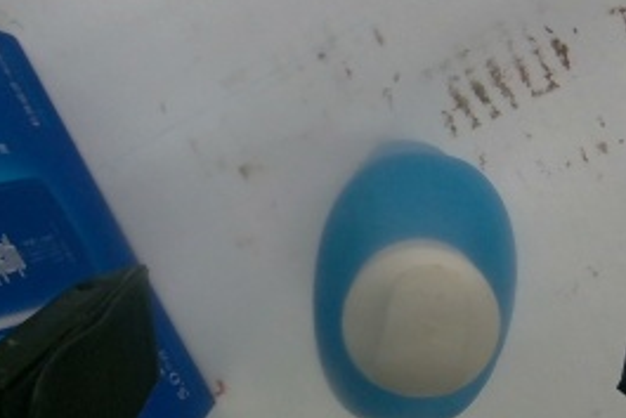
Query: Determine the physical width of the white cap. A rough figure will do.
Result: Maybe 3 centimetres.
